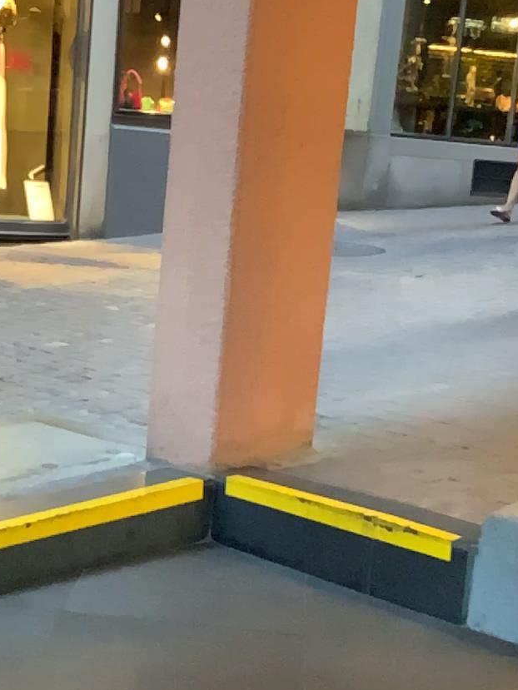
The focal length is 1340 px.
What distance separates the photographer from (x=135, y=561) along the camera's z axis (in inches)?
142

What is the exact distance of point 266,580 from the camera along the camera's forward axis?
3.59 metres

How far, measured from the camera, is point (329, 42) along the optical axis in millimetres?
3897

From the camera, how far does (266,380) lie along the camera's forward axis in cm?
403

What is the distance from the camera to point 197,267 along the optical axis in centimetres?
399

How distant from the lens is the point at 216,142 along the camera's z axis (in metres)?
3.89

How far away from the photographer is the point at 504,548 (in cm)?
329

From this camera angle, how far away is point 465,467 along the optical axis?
13.1 feet
